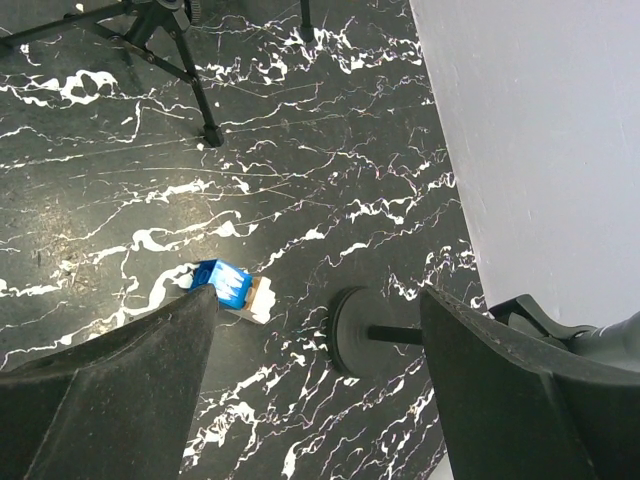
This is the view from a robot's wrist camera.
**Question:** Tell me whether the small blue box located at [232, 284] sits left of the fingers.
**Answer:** Yep

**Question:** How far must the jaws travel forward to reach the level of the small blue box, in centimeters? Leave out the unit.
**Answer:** 11.1

